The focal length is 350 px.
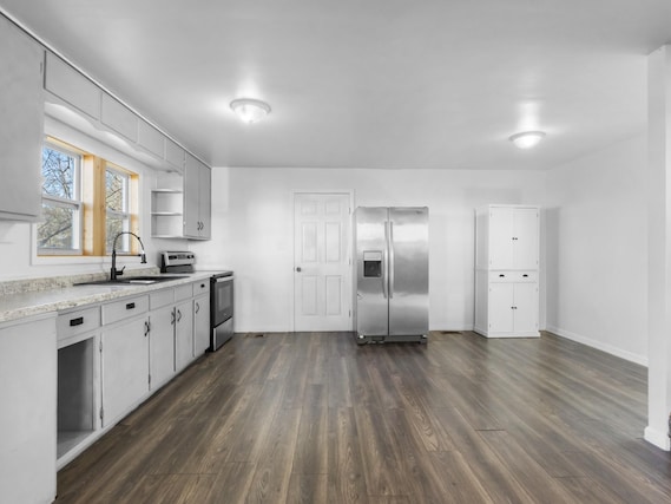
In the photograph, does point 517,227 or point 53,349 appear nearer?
point 53,349

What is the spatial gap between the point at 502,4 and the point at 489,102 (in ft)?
4.22

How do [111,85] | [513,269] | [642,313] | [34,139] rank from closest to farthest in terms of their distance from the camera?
1. [34,139]
2. [111,85]
3. [642,313]
4. [513,269]

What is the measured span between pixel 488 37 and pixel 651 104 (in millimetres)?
1198

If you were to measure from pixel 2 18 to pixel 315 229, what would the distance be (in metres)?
3.83

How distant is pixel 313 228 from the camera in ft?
17.4

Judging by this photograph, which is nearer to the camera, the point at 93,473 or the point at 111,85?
the point at 93,473

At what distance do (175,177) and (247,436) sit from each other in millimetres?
3225

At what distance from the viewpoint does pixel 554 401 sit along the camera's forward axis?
2799 mm

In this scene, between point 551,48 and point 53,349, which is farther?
point 551,48

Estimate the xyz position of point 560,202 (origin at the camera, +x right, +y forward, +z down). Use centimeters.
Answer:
(330, 511, -72)

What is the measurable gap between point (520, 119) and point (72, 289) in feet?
13.4

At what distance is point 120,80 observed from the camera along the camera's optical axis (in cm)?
263

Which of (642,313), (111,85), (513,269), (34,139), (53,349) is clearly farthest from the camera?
(513,269)

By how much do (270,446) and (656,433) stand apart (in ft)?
7.85

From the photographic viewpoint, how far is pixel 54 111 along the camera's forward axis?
8.12 ft

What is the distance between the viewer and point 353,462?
1984mm

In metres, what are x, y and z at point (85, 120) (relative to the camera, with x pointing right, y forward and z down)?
(-1.84, 2.61, -0.96)

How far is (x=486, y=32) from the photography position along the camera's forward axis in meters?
2.06

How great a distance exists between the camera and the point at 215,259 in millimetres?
5215

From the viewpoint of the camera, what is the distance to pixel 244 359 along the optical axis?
393cm

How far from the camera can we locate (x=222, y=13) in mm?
1915

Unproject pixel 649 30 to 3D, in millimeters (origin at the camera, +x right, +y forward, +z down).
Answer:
(1829, 2030, -1292)
